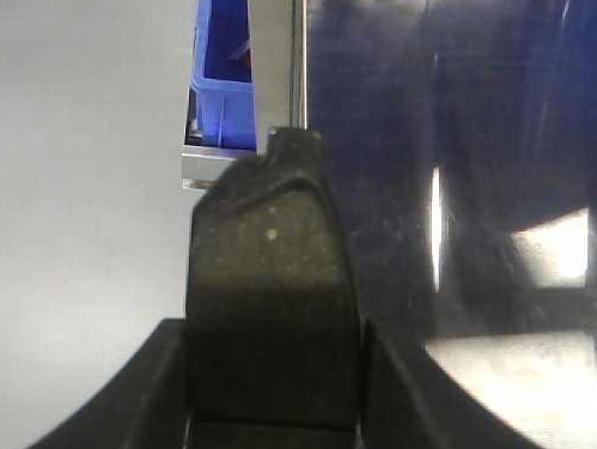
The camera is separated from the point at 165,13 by 1.61 m.
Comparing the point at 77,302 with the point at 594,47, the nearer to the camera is the point at 594,47.
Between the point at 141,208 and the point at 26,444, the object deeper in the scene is the point at 141,208.
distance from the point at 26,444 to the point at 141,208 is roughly 0.52 m
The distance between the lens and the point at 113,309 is 1.21 m.
